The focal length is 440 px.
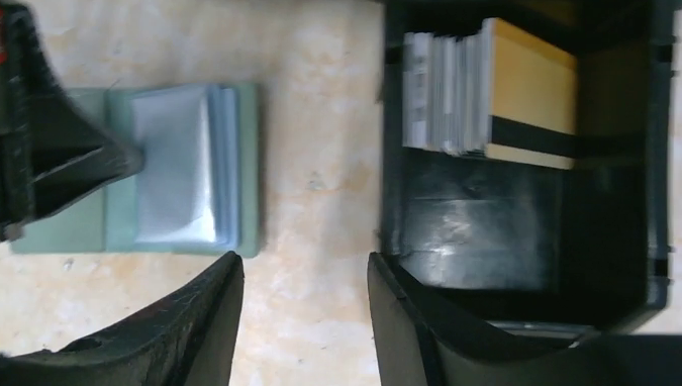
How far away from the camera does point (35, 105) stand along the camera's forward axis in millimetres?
188

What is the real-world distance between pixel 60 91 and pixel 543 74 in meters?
0.230

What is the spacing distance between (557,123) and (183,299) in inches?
8.31

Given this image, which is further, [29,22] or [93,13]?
[93,13]

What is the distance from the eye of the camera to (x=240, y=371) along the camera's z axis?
27.4 centimetres

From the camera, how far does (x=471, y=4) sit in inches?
7.64

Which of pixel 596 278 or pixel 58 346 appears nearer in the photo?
pixel 596 278

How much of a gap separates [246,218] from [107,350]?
195 mm

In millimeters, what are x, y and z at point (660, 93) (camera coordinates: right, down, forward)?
(133, -41, 188)

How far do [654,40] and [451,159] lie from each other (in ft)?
0.361

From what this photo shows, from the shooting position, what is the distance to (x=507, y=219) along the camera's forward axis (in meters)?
0.265

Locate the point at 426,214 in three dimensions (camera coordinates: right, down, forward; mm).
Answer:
(52, 13, 267)

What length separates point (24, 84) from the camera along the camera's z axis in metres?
0.179

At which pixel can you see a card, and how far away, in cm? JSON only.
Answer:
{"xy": [531, 86], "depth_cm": 21.5}

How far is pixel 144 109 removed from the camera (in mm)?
264

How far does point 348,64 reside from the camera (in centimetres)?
26.9

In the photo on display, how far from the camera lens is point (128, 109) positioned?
267 millimetres

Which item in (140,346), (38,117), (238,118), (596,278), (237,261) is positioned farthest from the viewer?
(238,118)
